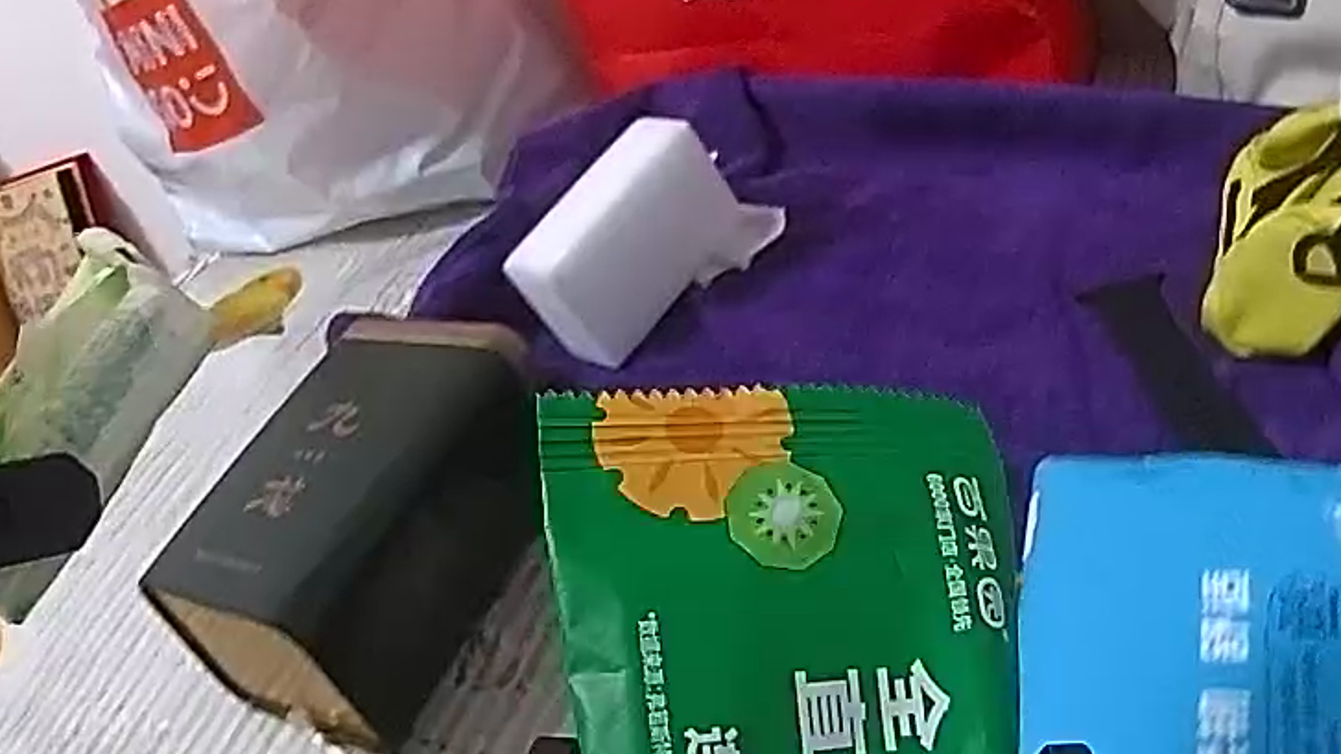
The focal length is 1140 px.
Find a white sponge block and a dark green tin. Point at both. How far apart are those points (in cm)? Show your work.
White sponge block: pixel (633, 253), depth ≈ 39.2 cm
Dark green tin: pixel (347, 557), depth ≈ 28.3 cm
Gap across the image ≈ 11.7 cm
Depth gap = 39.2 - 28.3 = 10.9 cm
Straight-line distance = √(gap across the image² + depth gap²) = √(11.7² + 10.9²) = 16.0 cm
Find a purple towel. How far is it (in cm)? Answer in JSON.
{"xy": [974, 262], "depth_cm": 40.8}
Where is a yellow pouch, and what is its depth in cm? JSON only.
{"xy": [1297, 235], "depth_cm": 30.5}
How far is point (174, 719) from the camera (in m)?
0.335
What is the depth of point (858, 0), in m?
0.446
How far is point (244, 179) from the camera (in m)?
0.508
